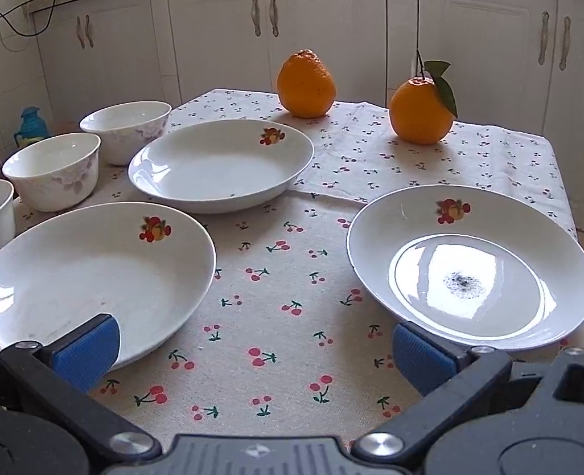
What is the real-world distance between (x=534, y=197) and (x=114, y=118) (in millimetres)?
506

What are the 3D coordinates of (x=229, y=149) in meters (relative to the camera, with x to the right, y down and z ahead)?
(-0.070, -0.100, 0.471)

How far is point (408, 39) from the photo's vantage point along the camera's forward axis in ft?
3.423

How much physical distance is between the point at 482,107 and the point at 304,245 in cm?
96.6

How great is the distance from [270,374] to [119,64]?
1.629 m

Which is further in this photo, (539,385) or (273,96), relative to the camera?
(273,96)

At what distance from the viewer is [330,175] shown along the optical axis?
17.23 inches

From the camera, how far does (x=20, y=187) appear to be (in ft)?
1.134

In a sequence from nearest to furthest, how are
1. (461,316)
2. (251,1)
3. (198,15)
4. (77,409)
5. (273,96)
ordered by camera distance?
(77,409), (461,316), (273,96), (251,1), (198,15)

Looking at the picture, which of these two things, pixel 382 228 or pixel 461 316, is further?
pixel 382 228

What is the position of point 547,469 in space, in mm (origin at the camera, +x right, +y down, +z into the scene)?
(37, 33, 46)

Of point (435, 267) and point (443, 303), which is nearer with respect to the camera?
point (443, 303)

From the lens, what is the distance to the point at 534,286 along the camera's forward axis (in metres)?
0.279

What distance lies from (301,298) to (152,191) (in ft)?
0.608

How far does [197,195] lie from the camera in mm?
399

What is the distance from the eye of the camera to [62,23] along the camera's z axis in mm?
1487

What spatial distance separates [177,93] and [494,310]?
4.779 feet

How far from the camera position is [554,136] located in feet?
3.276

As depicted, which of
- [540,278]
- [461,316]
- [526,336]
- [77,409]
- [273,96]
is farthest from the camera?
[273,96]

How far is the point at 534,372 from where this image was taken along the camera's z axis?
81 millimetres

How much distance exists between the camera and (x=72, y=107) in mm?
1751

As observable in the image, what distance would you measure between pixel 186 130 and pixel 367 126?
243mm

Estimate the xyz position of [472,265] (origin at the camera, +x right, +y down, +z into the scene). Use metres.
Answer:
(0.137, 0.022, 0.300)
